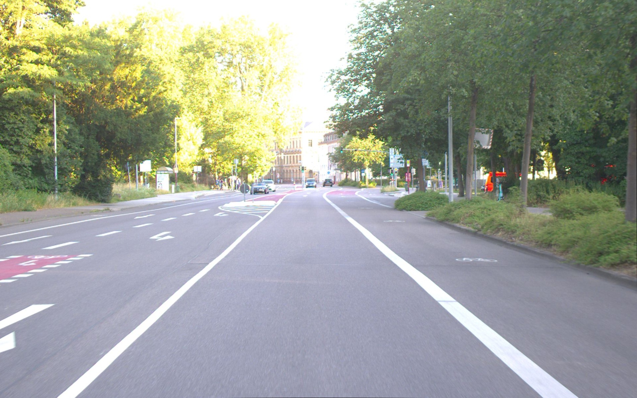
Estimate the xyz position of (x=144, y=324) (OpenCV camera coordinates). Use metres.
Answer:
(-1.74, 1.30, 11.51)

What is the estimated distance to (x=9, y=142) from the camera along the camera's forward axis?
198 ft

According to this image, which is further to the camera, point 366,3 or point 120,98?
point 120,98

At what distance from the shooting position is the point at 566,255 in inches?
847

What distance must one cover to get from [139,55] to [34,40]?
11.7 m

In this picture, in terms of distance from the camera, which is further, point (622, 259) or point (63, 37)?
point (63, 37)

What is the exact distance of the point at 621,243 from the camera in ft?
62.6

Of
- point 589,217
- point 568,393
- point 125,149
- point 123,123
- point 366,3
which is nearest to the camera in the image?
point 568,393

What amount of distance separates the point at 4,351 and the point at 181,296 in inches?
174

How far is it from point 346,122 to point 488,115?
21.6 metres

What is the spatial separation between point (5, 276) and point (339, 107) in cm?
4371

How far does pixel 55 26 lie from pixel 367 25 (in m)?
16.8

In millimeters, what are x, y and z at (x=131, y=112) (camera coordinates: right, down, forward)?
(-11640, -5130, 71534)

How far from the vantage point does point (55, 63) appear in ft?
205

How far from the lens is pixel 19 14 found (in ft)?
212

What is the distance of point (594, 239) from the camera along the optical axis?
20.7 meters

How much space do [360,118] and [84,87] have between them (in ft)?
73.2

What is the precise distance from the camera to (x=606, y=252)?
1942cm

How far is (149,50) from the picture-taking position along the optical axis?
7426 cm

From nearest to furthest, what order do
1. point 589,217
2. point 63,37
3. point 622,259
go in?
point 622,259, point 589,217, point 63,37

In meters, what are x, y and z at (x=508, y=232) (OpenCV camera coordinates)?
(4.90, 0.97, 29.06)

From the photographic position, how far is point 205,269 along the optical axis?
18.2 m

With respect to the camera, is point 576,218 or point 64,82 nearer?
point 576,218
